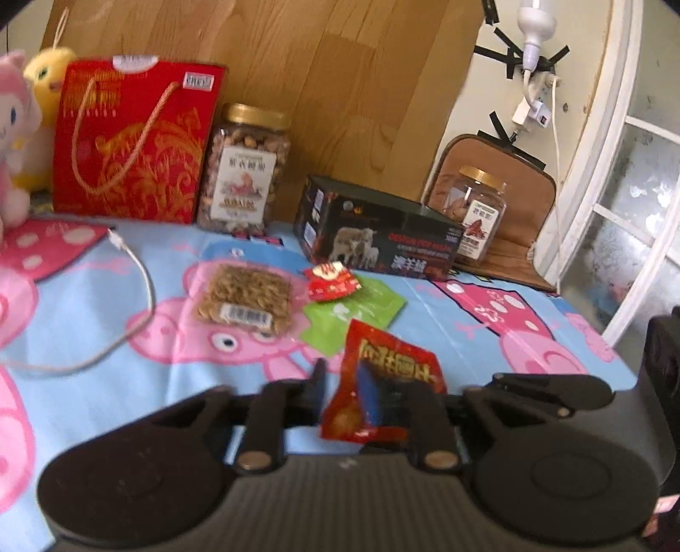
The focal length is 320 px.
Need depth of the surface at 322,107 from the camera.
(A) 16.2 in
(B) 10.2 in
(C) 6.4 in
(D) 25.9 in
(A)
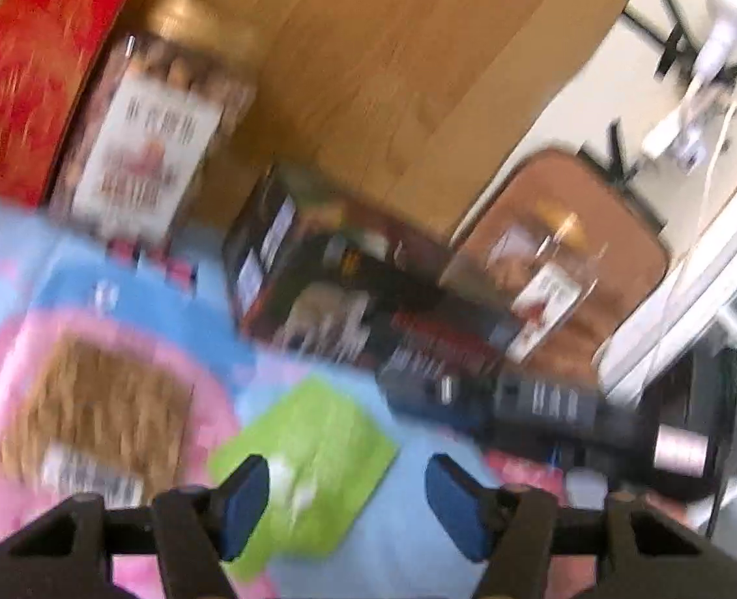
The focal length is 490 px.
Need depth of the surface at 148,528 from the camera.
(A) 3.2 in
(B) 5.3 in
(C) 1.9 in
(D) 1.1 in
(A)
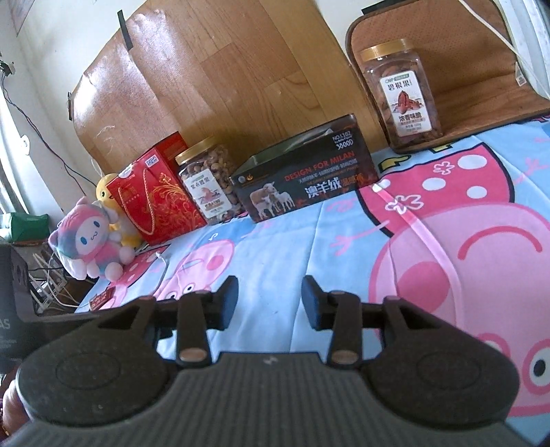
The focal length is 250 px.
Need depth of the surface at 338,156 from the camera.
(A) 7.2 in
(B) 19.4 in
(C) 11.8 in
(C)
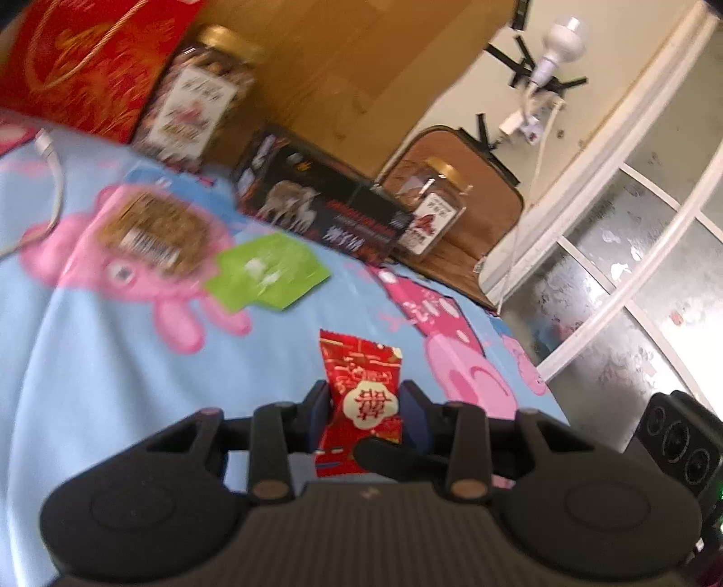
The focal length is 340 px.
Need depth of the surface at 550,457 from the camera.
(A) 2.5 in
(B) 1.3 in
(A)
